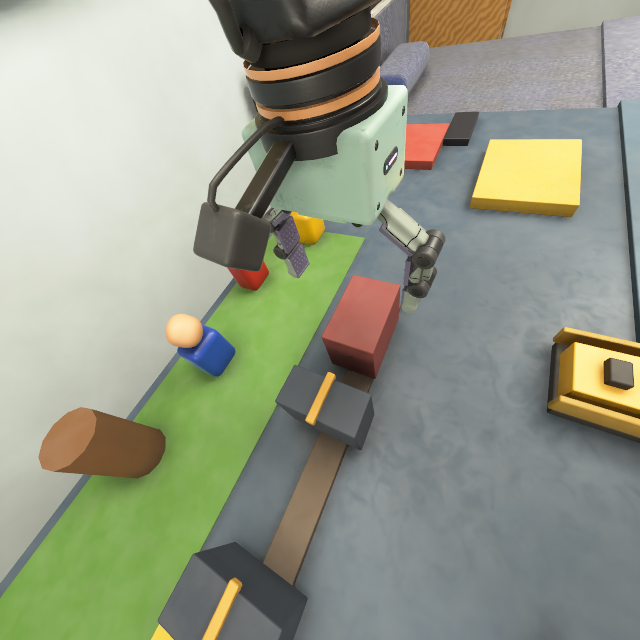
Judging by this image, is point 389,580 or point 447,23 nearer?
point 389,580

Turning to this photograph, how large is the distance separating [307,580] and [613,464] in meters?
0.359

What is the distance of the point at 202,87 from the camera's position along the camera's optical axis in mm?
883

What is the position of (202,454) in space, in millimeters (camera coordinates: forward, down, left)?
(392, 195, 170)

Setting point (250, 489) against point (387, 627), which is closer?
point (387, 627)

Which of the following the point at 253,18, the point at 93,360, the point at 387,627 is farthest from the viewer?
the point at 93,360

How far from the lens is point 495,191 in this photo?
0.530 m

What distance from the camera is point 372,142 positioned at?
0.122 meters

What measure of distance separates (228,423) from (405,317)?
12.83 inches

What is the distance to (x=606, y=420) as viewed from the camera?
29.3 cm

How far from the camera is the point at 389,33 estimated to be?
1548 millimetres

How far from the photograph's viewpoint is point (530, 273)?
44.6 centimetres

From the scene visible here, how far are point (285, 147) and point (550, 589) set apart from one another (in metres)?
0.432

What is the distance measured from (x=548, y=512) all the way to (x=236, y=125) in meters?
1.333

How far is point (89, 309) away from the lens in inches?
30.18

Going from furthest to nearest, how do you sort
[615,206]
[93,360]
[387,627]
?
[93,360]
[615,206]
[387,627]

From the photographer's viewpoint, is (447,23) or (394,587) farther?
(447,23)

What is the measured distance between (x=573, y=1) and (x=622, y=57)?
1329 mm

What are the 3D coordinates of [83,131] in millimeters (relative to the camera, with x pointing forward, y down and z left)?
(657, -458, 574)

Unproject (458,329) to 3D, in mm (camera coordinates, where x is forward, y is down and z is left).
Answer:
(419, 15, -214)

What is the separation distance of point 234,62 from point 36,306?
100.8cm

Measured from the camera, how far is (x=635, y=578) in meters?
0.251

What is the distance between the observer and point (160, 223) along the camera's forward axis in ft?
2.884
